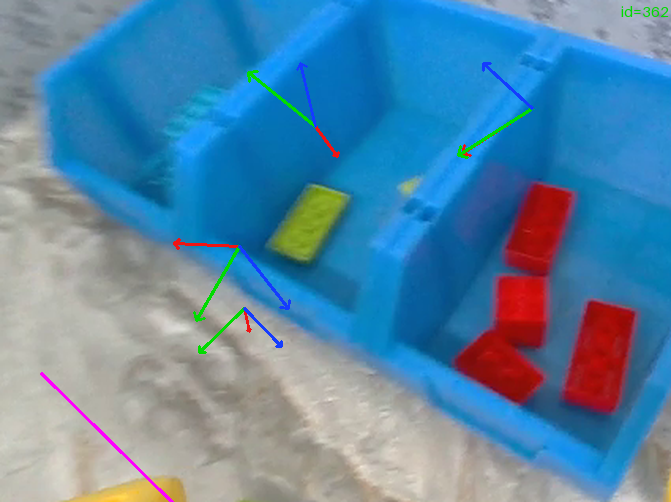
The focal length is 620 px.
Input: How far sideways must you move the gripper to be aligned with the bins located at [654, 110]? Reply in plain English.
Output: About 15 centimeters to the right, I think.
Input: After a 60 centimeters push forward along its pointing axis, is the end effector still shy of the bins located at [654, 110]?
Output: Nope.
